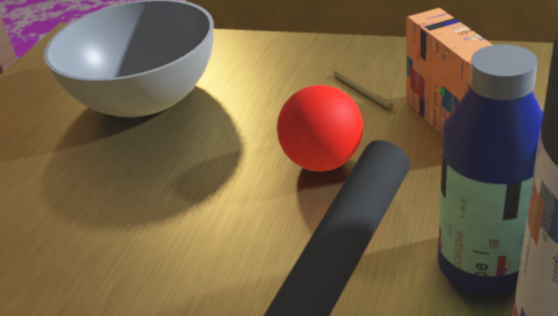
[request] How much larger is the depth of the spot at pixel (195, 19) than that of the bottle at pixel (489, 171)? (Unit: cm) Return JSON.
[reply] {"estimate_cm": 26.9}
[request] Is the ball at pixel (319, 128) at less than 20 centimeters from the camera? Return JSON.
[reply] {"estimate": false}
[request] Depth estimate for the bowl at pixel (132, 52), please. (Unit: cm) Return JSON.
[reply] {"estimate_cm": 63.0}
